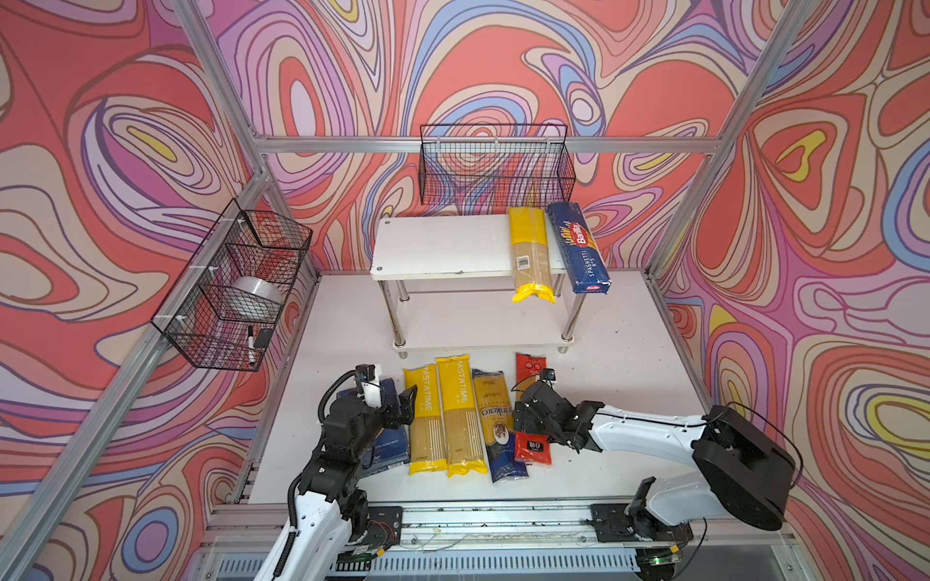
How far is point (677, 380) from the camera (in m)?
0.992
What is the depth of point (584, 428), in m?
0.613
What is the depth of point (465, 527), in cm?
76.1
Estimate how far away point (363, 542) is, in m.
0.725
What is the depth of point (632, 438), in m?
0.550
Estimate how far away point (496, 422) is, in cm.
87.0
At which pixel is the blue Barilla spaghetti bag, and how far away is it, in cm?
(586, 279), 68.8 cm
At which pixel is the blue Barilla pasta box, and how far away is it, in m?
(390, 447), 0.789 m
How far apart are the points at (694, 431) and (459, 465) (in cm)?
50.3
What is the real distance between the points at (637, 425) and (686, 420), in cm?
7.0
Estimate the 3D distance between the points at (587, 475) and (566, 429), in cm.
26.4
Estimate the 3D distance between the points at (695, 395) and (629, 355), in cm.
18.8
